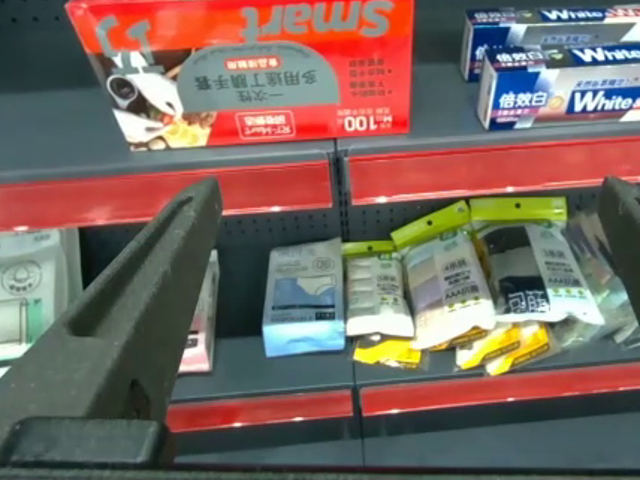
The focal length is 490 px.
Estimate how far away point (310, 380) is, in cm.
70.4
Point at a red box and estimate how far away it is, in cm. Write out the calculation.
Location: (248, 54)
Opposite edges: (91, 62), (409, 45)
Apparent span = √((409 − 91)² + (62 − 45)²) = 318 px
Actual span ≈ 23.2 cm
Distance = focal length × actual span ÷ apparent span = 490 × 23.2 ÷ 318 = 35.7 cm
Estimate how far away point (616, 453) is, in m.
0.821
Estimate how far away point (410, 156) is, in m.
0.403
